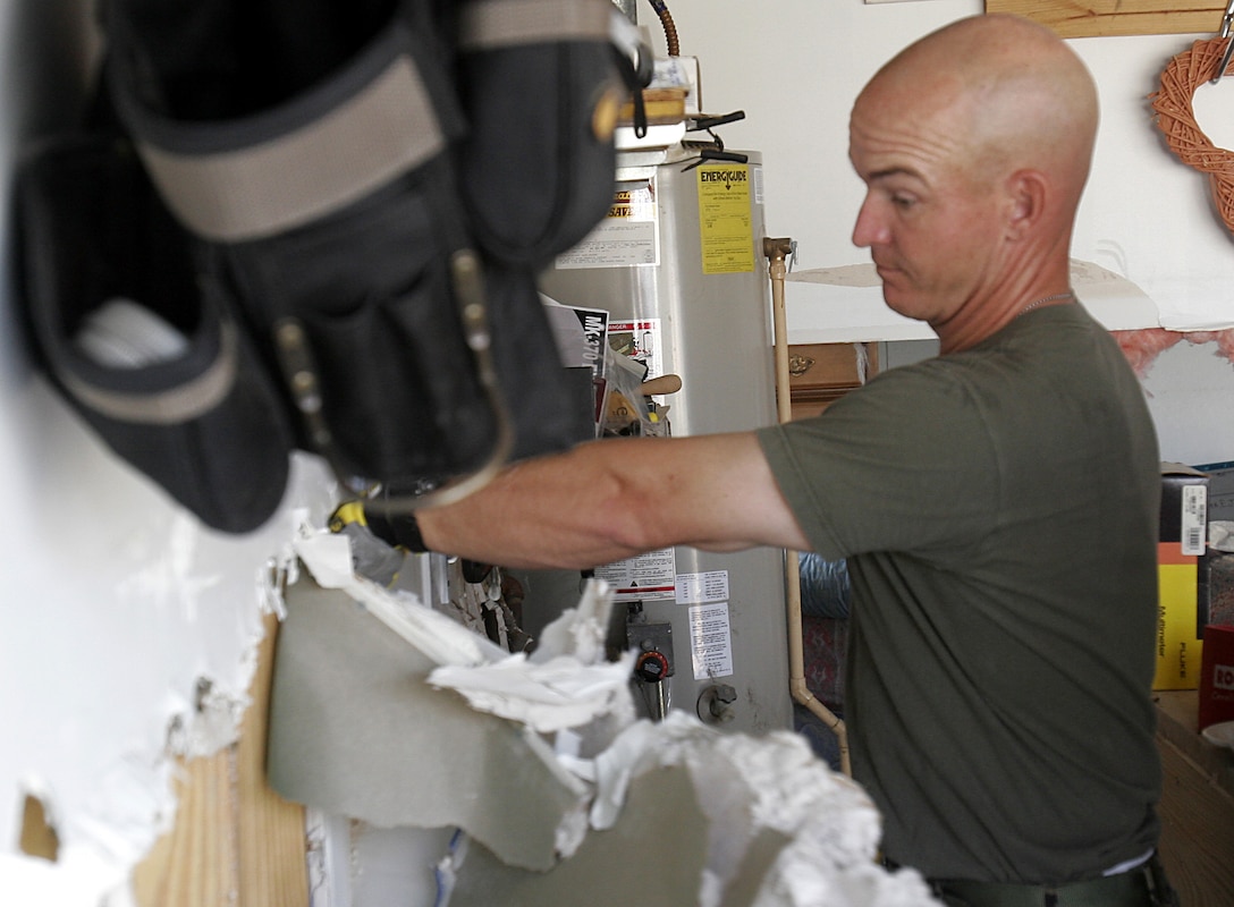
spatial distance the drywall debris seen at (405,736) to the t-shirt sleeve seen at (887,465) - 0.54 metres.
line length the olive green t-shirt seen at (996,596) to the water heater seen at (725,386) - 1.25 metres.
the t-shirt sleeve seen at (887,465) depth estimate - 1.63 metres.
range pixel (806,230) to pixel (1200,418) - 1.00 metres.
